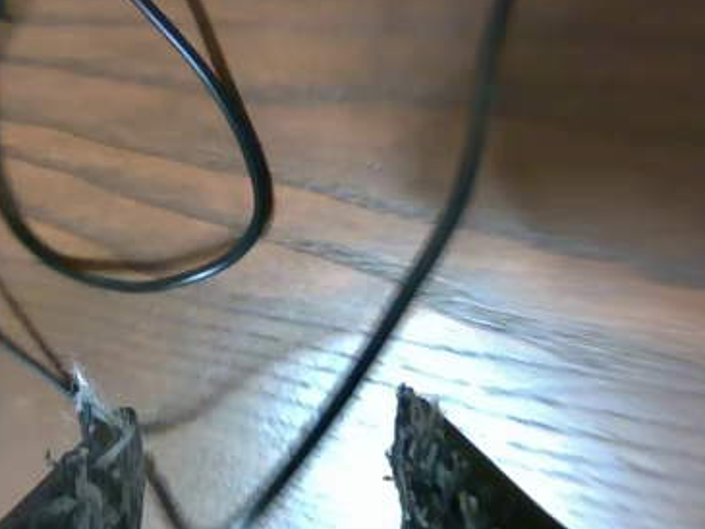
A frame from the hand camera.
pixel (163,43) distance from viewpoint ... 6.1in
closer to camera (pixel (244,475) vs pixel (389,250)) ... pixel (389,250)
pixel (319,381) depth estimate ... 6.3in
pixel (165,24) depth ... 6.0in
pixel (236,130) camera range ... 6.0in
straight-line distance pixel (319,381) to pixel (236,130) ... 2.6in
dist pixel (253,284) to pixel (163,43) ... 2.6in
